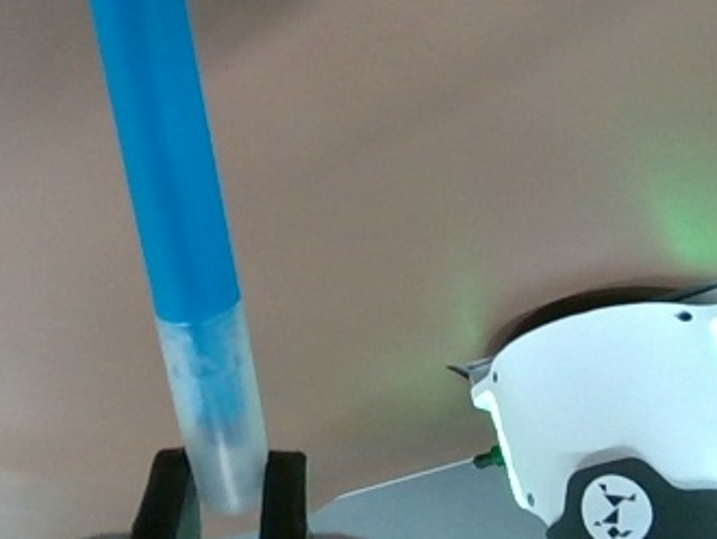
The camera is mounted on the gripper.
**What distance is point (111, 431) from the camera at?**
63.7 centimeters

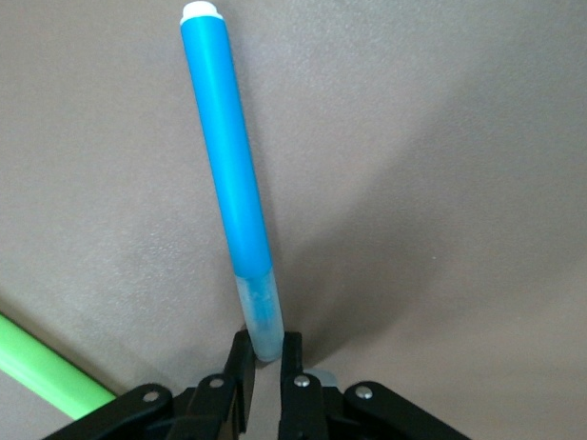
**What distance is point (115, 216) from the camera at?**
14.8 centimeters

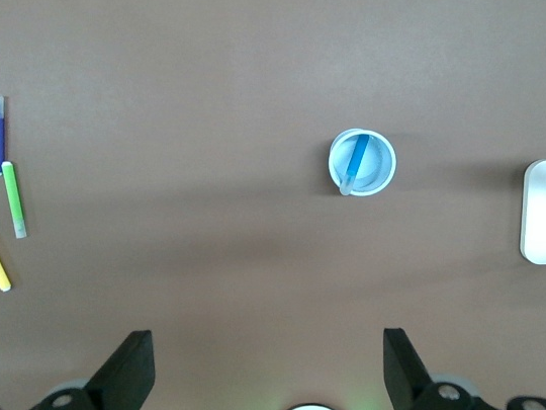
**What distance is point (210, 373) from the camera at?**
73.1 centimeters

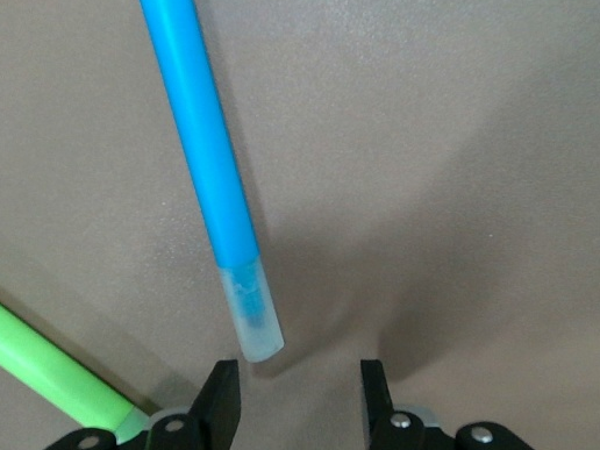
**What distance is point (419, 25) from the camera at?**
13.8 centimeters

